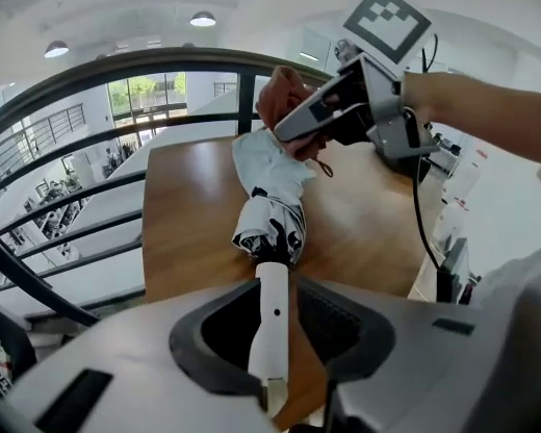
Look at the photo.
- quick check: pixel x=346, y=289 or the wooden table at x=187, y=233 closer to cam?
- Of pixel x=346, y=289 and the wooden table at x=187, y=233, nearest the camera position is pixel x=346, y=289.
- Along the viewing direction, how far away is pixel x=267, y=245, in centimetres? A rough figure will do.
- In camera coordinates, pixel x=267, y=245 has a depth of 16 cm.
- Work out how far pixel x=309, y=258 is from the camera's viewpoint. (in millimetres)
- Pixel x=309, y=258 sits 199 mm from the camera.
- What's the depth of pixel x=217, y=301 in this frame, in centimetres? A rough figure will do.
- In this image, the depth of pixel x=217, y=301 is roughly 7 cm.
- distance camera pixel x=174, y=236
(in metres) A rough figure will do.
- Along the camera's viewing axis, pixel x=174, y=236 is 0.20 m out.
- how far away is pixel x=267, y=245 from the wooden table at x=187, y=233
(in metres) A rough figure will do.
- As the crow flies, the wooden table at x=187, y=233 to pixel x=267, y=245 is 0.12 m.
